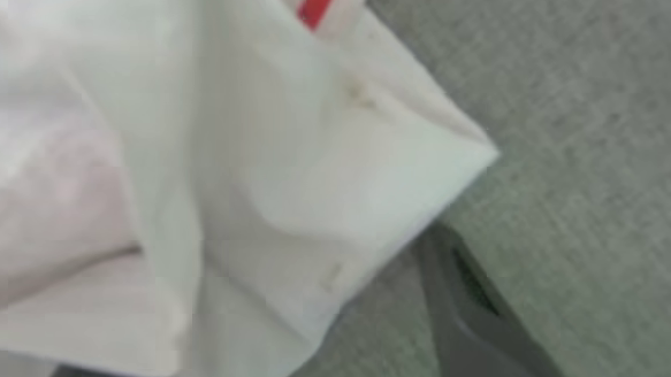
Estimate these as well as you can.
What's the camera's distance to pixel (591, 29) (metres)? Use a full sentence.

Looking through the camera, pixel (591, 29) is about 0.090 metres away.

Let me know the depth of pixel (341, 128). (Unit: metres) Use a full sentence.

In this image, the depth of pixel (341, 128) is roughly 0.085 metres.

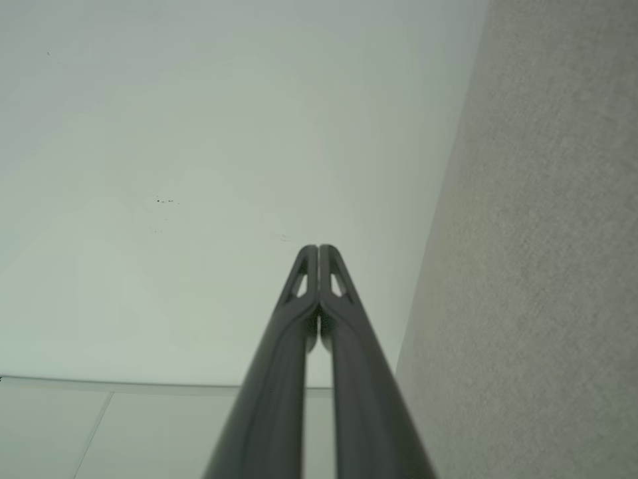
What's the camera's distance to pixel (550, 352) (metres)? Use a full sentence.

Looking through the camera, pixel (550, 352) is about 0.183 metres away.

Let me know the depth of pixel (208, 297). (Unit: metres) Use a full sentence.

In this image, the depth of pixel (208, 297) is roughly 0.660 metres.

